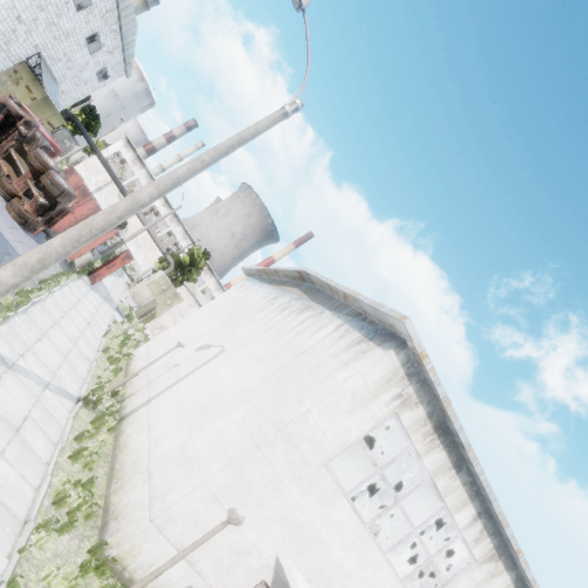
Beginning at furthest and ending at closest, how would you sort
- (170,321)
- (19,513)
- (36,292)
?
(170,321) → (36,292) → (19,513)

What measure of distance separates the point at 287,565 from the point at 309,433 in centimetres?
293

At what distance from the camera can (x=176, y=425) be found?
12021mm

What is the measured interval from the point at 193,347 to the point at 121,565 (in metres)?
10.3

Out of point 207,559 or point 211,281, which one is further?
point 211,281

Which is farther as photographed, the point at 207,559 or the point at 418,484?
the point at 418,484

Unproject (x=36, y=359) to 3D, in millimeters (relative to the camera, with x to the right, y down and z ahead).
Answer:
(-7272, 1887, 11973)

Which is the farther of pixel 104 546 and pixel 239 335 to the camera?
pixel 239 335

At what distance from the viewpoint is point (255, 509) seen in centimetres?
922

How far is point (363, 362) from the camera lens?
32.4 ft

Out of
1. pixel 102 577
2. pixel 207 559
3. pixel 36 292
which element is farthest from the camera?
pixel 36 292

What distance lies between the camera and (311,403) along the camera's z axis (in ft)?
30.9

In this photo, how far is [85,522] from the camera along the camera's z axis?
8709mm

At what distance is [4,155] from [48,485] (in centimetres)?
1949

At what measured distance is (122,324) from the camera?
26349 mm

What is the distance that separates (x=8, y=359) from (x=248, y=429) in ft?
20.3

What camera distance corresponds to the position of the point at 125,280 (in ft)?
154

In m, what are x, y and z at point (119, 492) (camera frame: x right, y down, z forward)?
(-4.28, 4.89, 10.15)

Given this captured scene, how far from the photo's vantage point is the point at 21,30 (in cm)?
2559

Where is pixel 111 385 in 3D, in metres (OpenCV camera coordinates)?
(-7.34, 3.74, 17.06)

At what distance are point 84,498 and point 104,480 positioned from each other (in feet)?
6.57

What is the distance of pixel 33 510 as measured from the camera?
725 centimetres

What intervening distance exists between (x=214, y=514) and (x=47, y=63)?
109 feet
